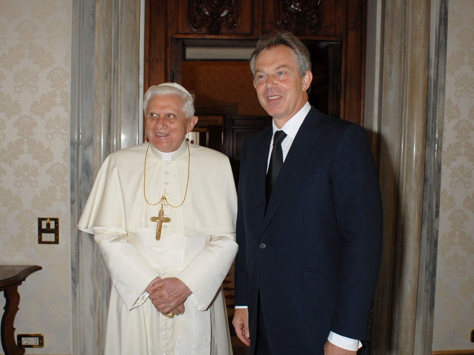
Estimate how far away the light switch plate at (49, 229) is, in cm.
291.6
